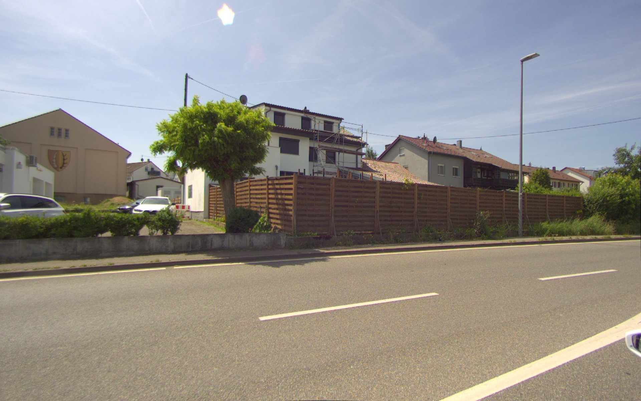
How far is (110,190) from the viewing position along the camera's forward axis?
47.0 meters

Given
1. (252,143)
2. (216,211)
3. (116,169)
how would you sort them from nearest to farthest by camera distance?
(252,143)
(216,211)
(116,169)

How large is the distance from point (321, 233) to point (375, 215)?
243 cm

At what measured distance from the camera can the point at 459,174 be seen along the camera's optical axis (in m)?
42.1

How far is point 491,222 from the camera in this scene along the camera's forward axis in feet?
49.6

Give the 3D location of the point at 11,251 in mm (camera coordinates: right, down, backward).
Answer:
(-6805, 1016, -7183)

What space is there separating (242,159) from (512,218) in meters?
13.3

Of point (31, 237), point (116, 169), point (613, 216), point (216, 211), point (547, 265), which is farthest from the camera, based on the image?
point (116, 169)

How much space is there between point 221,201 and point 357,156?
74.5ft

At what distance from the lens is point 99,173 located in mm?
46255

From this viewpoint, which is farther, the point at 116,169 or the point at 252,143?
the point at 116,169

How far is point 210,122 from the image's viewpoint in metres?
9.15

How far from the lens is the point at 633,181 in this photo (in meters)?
20.9

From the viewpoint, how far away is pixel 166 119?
948cm

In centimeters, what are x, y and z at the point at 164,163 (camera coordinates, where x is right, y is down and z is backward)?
(-505, -119, -1047)

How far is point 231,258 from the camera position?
798cm

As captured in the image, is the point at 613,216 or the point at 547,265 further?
the point at 613,216

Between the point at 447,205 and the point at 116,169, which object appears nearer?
the point at 447,205

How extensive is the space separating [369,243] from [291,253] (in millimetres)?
3065

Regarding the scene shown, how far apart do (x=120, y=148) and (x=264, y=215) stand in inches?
1805

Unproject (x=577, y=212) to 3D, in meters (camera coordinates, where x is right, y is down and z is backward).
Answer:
(14.87, 0.52, -19.21)

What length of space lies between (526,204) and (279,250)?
13.8 m

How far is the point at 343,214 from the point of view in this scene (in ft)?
36.6
